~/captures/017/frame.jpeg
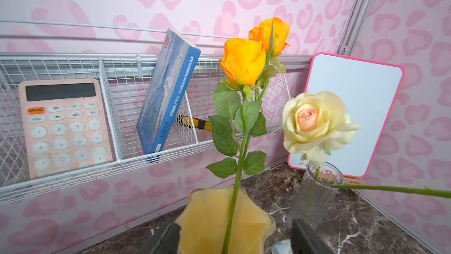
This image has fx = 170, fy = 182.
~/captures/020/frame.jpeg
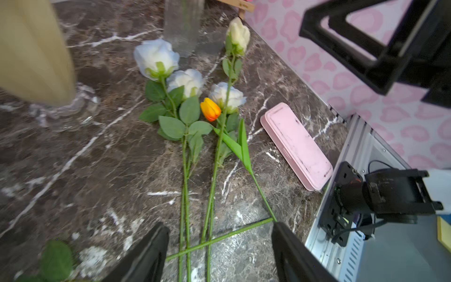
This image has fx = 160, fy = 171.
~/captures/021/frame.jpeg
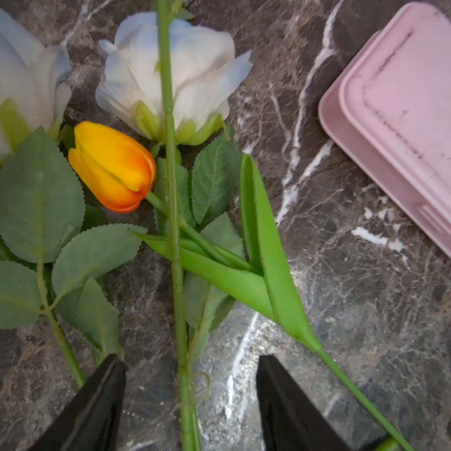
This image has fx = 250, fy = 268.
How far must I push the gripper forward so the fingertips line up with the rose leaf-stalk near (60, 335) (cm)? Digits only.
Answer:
3.2
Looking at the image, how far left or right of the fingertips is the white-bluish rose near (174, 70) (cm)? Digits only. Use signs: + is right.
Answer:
-0.8
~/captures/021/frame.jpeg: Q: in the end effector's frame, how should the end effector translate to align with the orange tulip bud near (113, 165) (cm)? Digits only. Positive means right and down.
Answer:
(-3.6, -5.9)
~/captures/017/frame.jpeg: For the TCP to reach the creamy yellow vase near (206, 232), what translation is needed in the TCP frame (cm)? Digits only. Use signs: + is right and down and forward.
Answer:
(-4.7, 19.1, 12.7)
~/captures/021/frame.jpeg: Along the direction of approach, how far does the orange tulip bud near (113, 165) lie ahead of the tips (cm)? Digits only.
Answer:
5.3
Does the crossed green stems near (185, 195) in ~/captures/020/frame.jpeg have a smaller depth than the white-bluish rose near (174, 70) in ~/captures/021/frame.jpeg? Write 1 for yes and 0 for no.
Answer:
0
